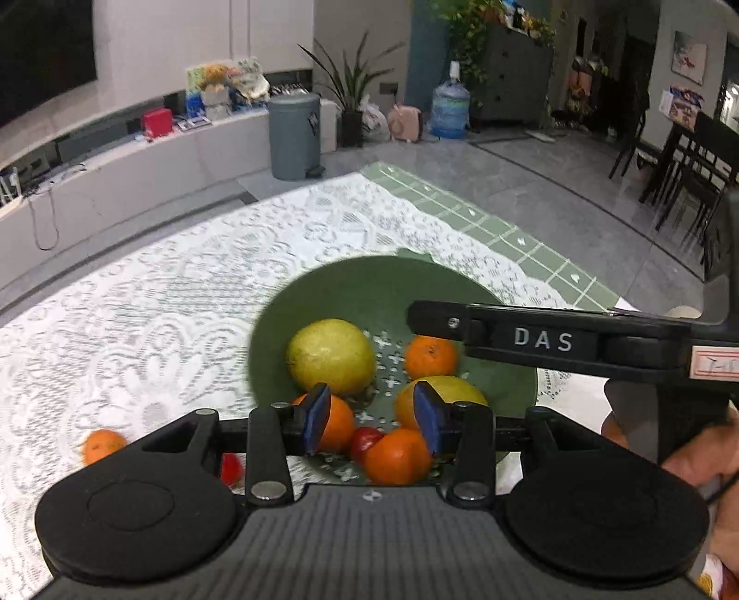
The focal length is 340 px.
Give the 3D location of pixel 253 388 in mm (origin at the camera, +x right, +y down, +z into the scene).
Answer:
(-72, 49, 198)

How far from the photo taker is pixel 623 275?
3.991ft

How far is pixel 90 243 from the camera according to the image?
3.815 feet

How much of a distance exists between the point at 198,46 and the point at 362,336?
183.7 cm

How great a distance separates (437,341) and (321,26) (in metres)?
2.081

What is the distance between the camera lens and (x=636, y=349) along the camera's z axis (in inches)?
3.24

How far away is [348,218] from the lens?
1.632 feet

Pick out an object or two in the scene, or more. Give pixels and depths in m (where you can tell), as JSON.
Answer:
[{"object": "yellow fruit", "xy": [445, 393]}, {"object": "green colander bowl", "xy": [393, 286], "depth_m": 0.306}, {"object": "white lace tablecloth", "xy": [161, 323]}, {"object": "yellow-green pear", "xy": [330, 355], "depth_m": 0.244}, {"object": "small red fruit", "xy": [364, 440], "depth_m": 0.224}]

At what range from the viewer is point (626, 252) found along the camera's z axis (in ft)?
4.453

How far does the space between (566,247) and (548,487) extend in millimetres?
1539

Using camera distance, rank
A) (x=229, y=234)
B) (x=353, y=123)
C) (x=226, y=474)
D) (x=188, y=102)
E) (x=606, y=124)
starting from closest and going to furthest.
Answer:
(x=226, y=474) < (x=229, y=234) < (x=188, y=102) < (x=353, y=123) < (x=606, y=124)

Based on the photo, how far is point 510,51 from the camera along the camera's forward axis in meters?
2.099

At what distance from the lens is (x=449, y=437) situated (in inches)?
3.90

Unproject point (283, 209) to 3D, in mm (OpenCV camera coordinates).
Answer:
(-136, -155, 513)

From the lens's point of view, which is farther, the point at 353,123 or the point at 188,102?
the point at 353,123

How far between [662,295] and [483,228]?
132.5 centimetres

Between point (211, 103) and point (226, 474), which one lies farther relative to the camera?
point (211, 103)

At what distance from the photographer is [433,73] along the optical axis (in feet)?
7.091
